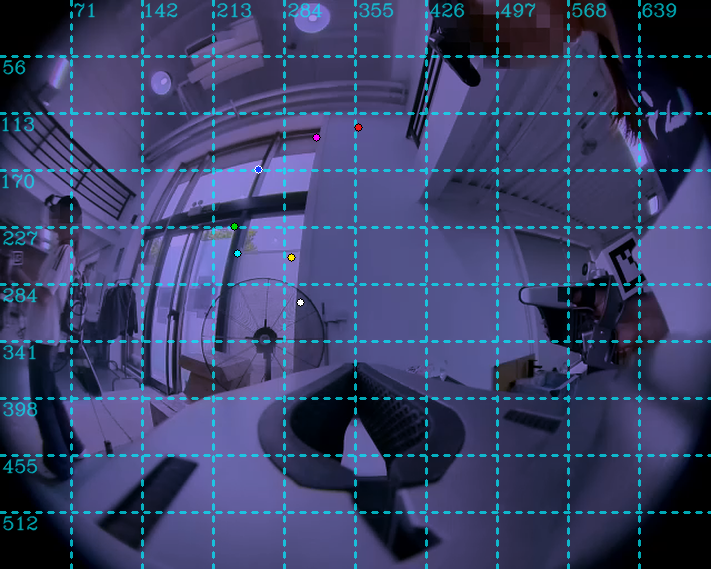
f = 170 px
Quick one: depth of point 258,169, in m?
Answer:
Approximately 2.2 m
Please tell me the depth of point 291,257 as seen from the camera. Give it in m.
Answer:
Approximately 1.8 m
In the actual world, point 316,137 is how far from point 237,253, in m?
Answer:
Approximately 2.5 m
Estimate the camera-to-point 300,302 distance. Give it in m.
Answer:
Approximately 1.4 m
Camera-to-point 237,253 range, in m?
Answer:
Approximately 1.8 m
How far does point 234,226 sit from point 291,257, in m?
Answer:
Approximately 1.0 m
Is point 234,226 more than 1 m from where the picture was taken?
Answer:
Yes
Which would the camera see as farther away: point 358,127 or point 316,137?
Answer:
Point 316,137
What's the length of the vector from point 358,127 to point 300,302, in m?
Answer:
Approximately 2.8 m
